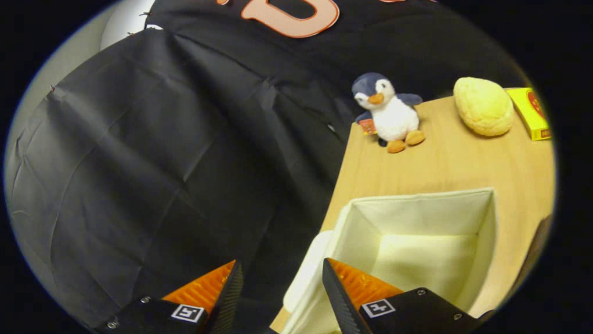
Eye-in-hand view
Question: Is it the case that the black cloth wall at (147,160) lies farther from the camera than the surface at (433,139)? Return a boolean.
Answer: True

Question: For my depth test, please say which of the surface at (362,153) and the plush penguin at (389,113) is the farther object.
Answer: The surface at (362,153).

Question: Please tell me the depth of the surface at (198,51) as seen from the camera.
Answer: 66.3 centimeters.

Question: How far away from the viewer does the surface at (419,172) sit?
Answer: 37.4 centimeters.

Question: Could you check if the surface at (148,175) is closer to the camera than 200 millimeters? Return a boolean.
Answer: False

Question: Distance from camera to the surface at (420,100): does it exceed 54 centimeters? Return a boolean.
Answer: False

